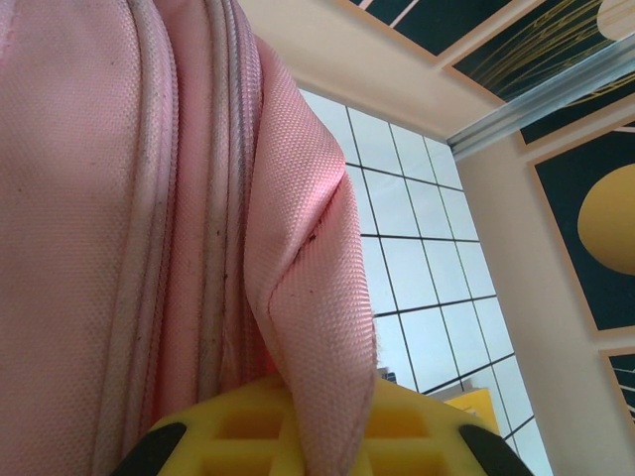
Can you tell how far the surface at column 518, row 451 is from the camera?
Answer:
0.570 m
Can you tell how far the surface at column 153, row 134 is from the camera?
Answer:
0.094 m
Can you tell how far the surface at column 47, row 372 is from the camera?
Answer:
0.077 m
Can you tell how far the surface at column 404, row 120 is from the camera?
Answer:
0.672 m
